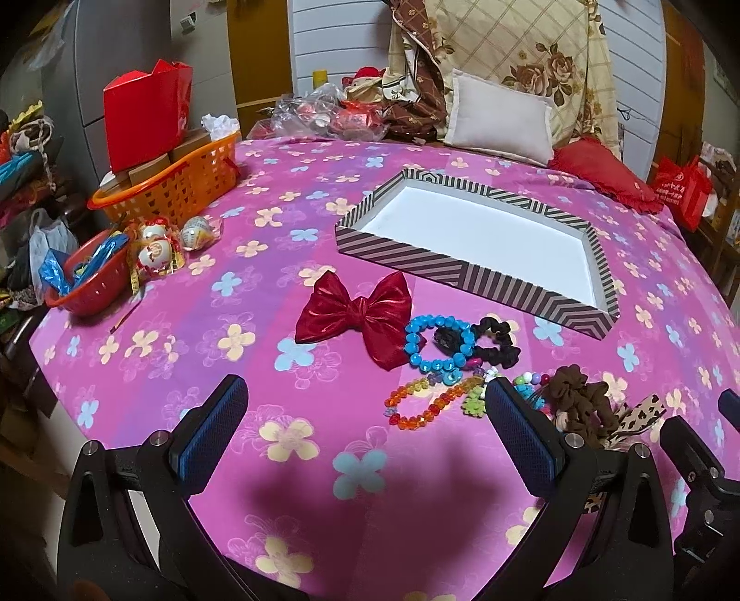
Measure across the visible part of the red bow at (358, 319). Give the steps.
Real span ≈ 9.6 cm
Edge pixels: (299, 317), (409, 322)
Span in the image = √((409 - 299)² + (322 - 317)²) = 110 px
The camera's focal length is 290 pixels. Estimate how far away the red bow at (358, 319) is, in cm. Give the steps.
Depth = focal length · real span / span in the image = 290 · 9.6 / 110 = 25.3 cm
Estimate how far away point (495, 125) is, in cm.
77.1
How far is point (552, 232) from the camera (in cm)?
37.2
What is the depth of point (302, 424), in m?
0.191
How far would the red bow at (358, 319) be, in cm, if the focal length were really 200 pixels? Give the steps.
Depth = focal length · real span / span in the image = 200 · 9.6 / 110 = 17.5 cm
